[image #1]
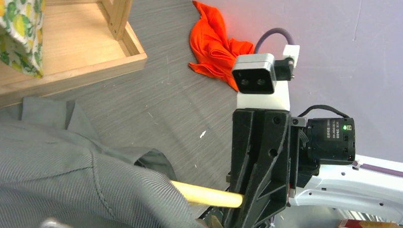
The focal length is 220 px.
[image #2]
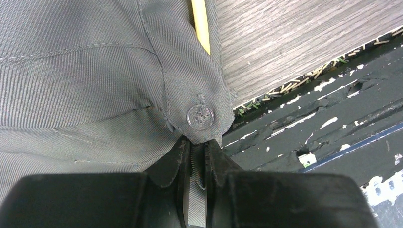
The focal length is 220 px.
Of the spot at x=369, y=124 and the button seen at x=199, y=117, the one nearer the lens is the button seen at x=199, y=117.
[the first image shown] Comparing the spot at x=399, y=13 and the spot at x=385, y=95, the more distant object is the spot at x=385, y=95.
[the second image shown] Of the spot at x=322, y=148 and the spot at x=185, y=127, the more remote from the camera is the spot at x=322, y=148.
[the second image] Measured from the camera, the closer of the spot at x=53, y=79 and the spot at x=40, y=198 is the spot at x=40, y=198.
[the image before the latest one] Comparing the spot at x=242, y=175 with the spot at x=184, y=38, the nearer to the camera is the spot at x=242, y=175.
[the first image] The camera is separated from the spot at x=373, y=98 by 61.8 cm.
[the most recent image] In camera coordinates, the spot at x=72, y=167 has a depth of 15.6 cm.
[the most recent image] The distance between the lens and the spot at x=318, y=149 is 16.8 cm.
